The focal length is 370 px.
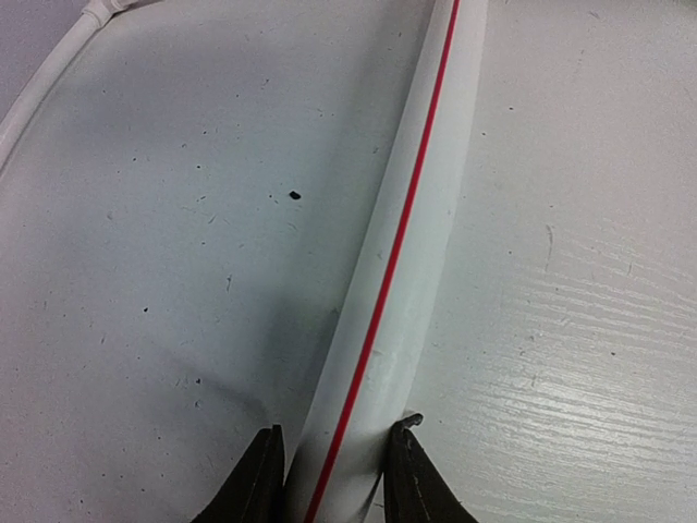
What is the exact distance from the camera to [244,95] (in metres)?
0.17

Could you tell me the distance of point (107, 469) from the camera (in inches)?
4.62

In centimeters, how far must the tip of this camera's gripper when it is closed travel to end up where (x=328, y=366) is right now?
2.3

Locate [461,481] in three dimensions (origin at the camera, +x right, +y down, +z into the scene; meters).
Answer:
(0.036, 0.066, 0.091)

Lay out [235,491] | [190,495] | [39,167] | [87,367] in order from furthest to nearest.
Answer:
[39,167] → [87,367] → [190,495] → [235,491]

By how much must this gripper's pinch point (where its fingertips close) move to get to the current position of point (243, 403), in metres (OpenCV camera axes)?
(-0.032, -0.002, 0.021)

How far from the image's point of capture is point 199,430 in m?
0.12

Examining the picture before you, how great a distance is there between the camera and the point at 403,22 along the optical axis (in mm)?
161

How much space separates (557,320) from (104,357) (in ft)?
0.57

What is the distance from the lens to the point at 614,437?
8.3cm

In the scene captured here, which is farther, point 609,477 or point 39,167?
point 39,167

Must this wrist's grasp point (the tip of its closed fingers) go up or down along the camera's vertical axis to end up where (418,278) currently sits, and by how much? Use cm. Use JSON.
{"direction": "up", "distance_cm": 4.5}

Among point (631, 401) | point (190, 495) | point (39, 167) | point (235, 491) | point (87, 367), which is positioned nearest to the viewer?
point (235, 491)

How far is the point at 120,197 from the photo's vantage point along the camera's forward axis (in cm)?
16.6

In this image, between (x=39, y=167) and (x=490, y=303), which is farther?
(x=39, y=167)

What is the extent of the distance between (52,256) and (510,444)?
0.23 meters

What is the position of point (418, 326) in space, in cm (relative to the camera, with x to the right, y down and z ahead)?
(2.3, 2.1, 10.6)

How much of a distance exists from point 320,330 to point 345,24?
155 mm

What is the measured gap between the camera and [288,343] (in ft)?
0.39

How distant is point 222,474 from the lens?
0.11 meters

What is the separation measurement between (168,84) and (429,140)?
0.16m

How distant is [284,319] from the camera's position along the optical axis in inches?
4.79

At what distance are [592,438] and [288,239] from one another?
123 mm

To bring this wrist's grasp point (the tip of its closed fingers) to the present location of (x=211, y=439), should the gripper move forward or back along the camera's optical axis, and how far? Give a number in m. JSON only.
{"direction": "forward", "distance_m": 0.019}

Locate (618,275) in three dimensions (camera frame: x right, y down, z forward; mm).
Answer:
(92, 7, 99)

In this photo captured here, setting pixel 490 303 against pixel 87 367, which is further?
pixel 87 367

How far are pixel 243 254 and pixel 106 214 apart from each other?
0.09 meters
